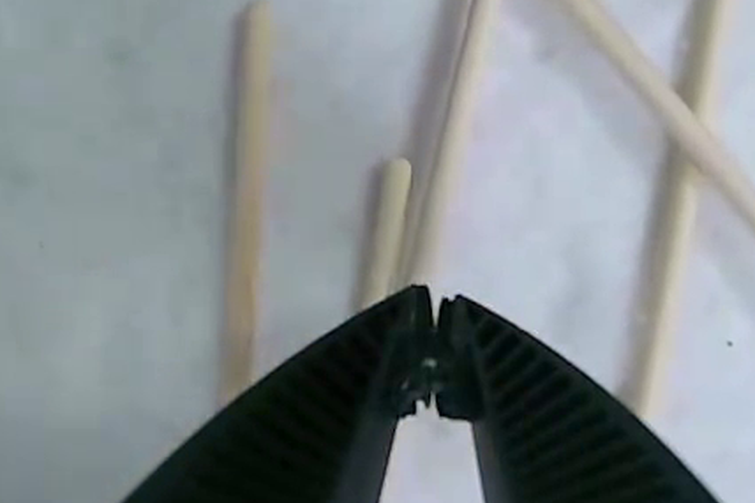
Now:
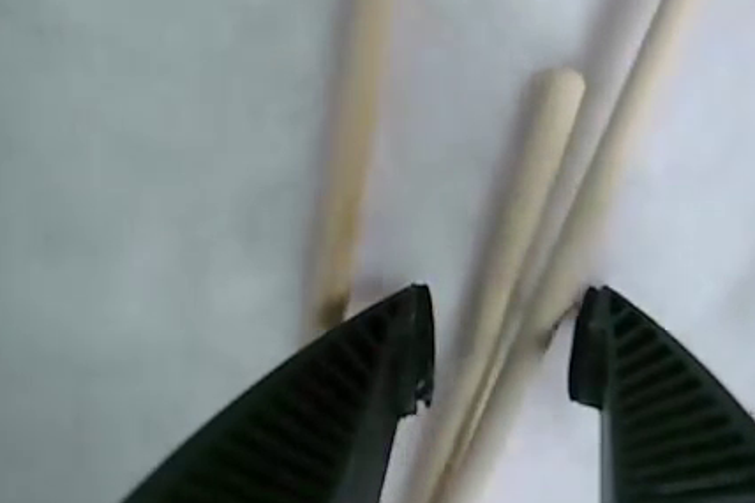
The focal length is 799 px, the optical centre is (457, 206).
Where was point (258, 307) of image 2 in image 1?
[181, 373]
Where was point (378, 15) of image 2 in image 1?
[257, 135]
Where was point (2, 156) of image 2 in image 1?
out of view
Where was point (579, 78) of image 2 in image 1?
[407, 162]
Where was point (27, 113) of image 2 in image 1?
[1, 237]
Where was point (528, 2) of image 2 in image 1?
[364, 115]
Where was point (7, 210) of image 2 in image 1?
out of view
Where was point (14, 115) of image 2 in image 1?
out of view
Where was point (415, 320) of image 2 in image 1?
on the gripper
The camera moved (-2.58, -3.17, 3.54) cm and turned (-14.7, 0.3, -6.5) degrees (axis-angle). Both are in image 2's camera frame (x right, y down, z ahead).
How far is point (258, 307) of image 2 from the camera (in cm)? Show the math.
In image 1: (181, 373)
Lens distortion: small
With the camera's turn undone = (181, 373) rotated by (14.7, -0.3, 6.5) degrees = (175, 134)
Shift in y = 134 - 307 = -173 px
Pixels from centre = 134 - 206 = -72 px
Depth = (focal length × move down - pixels from centre × move ahead) / shift = (799 × (-3.17) - (-72) × 3.54) / (-173) = (-2532.83 - (-254.88)) / (-173) = -2277.95 / (-173) = 13.2 cm
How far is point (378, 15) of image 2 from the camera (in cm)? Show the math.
In image 1: (257, 135)
Lens distortion: small
With the camera's turn undone = (257, 135) rotated by (14.7, -0.3, 6.5) degrees = (262, -106)
Shift in y = -106 - 15 = -121 px
Pixels from centre = -106 - 206 = -312 px
Depth = (focal length × move down - pixels from centre × move ahead) / shift = (799 × (-3.17) - (-312) × 3.54) / (-121) = (-2532.83 - (-1104.48)) / (-121) = -1428.35 / (-121) = 11.8 cm
